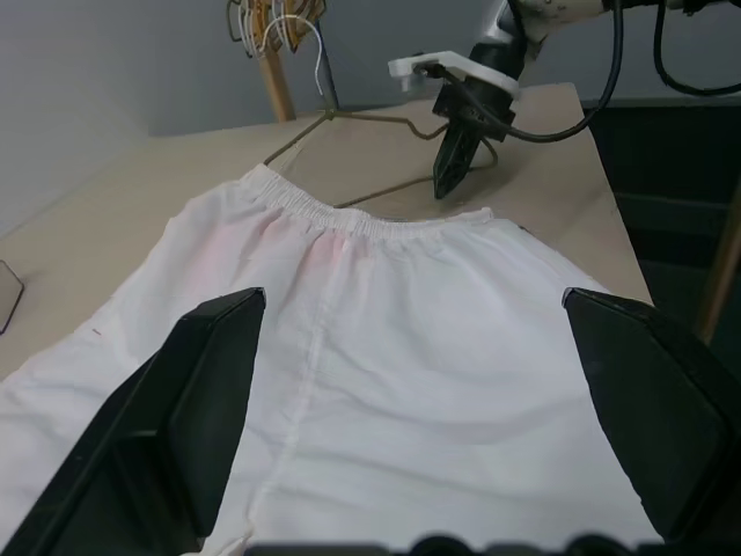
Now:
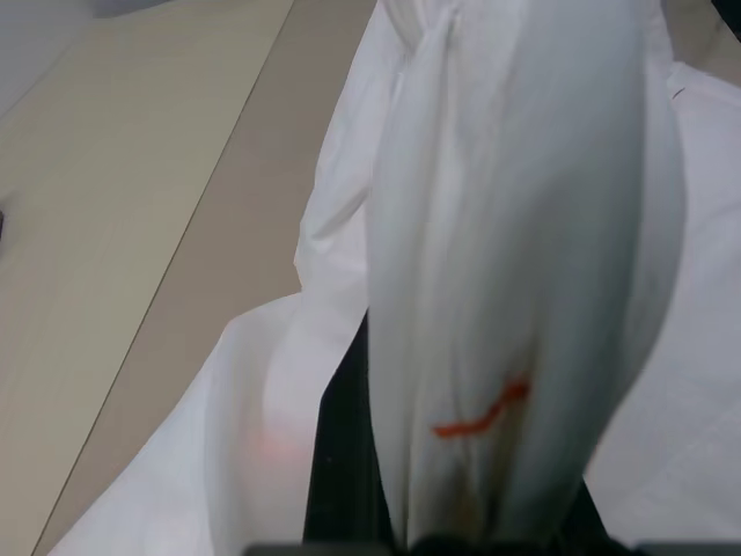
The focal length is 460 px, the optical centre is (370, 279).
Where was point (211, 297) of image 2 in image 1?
hidden
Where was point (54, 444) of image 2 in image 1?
out of view
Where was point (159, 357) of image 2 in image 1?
hidden
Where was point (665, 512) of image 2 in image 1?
out of view
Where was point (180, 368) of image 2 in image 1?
hidden
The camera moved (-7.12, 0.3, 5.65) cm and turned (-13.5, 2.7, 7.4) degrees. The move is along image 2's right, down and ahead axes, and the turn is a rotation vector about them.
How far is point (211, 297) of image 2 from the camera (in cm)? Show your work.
Same point in image 1: hidden, so can't triangulate
Estimated depth ~ 29.6 cm
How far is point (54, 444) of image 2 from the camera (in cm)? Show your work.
Same point in image 1: out of view, so can't triangulate
Estimated depth ~ 26.3 cm
